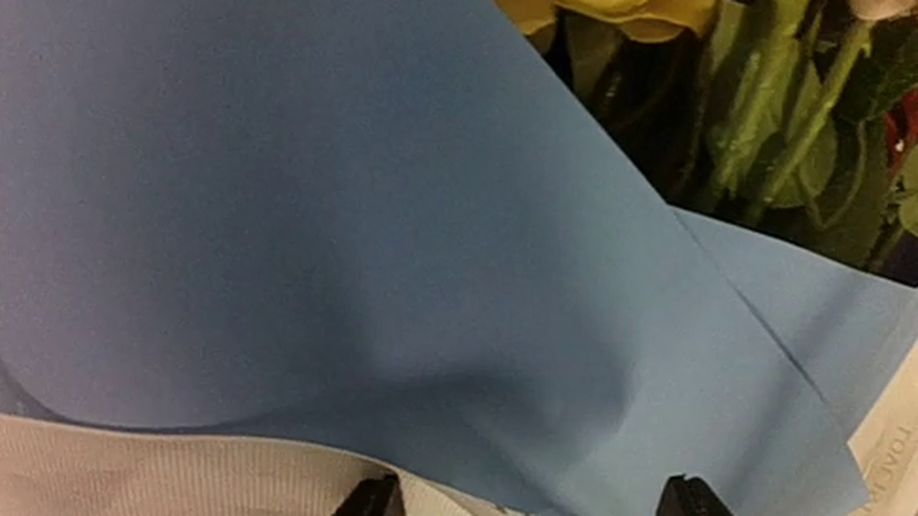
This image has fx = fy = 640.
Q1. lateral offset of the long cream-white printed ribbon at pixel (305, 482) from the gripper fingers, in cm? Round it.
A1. In the left-right direction, the long cream-white printed ribbon at pixel (305, 482) is displaced from the claw by 4 cm to the left.

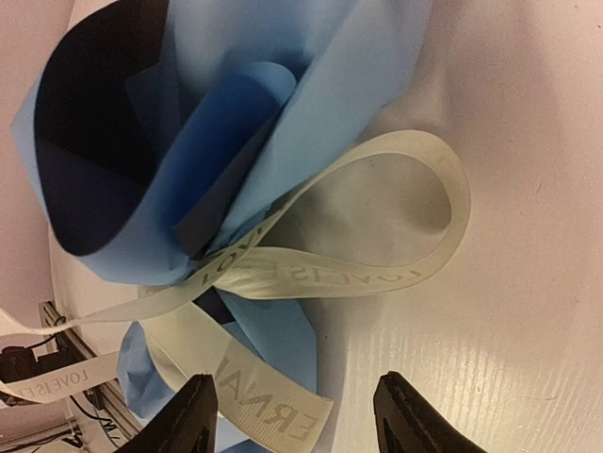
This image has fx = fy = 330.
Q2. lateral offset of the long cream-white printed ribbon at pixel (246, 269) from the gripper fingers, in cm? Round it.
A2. In the left-right direction, the long cream-white printed ribbon at pixel (246, 269) is displaced from the claw by 2 cm to the left.

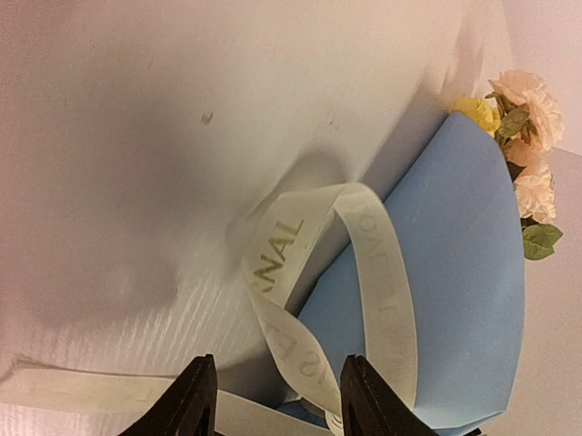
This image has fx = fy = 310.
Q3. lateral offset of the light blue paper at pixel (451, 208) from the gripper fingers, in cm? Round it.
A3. In the left-right direction, the light blue paper at pixel (451, 208) is displaced from the claw by 9 cm to the right.

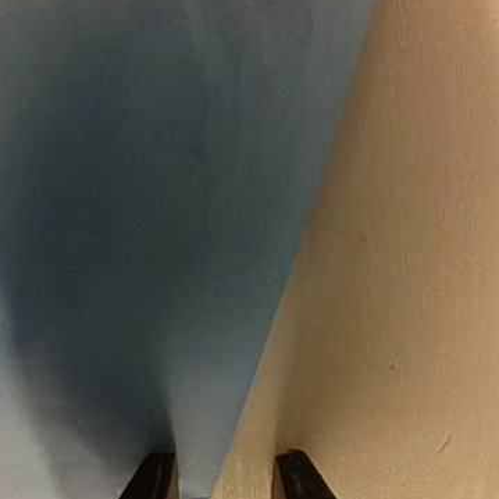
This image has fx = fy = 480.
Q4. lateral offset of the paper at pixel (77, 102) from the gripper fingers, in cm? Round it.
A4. In the left-right direction, the paper at pixel (77, 102) is displaced from the claw by 3 cm to the left.

